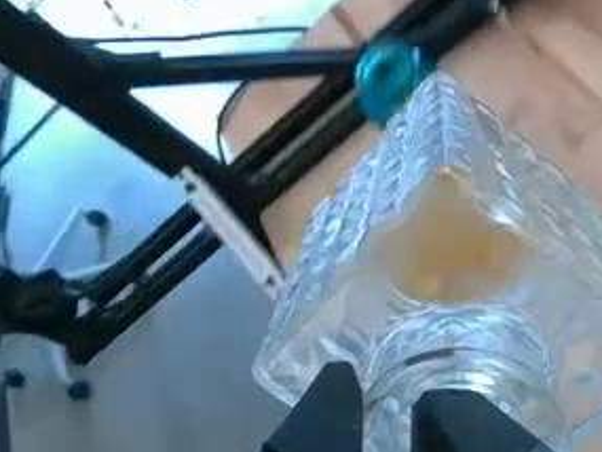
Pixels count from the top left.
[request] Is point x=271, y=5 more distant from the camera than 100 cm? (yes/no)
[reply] Yes
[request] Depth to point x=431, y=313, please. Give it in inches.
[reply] Approx. 4.7 in
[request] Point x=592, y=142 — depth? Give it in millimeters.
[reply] Approx. 540 mm
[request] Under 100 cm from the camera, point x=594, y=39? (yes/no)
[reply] Yes
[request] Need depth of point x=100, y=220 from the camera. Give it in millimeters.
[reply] Approx. 2502 mm
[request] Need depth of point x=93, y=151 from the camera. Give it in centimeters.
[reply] Approx. 278.5 cm
